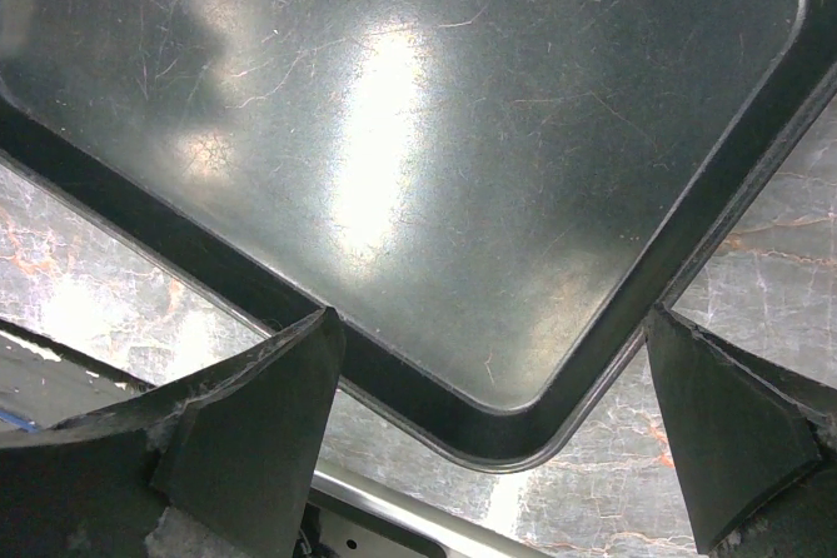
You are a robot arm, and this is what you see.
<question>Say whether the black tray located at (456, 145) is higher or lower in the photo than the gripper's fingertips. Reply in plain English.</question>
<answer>In the photo, the black tray located at (456, 145) appears higher than the gripper's fingertips.</answer>
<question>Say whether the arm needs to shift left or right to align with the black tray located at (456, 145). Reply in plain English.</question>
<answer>In the photo, the black tray is found to the left of the gripper.</answer>
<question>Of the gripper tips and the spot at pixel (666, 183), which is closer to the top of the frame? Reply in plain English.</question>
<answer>The spot at pixel (666, 183) is nearer the top of the frame than the gripper tips.</answer>
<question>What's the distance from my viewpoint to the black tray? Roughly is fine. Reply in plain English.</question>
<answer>The distance from the camera to the black tray is 9 inches.</answer>
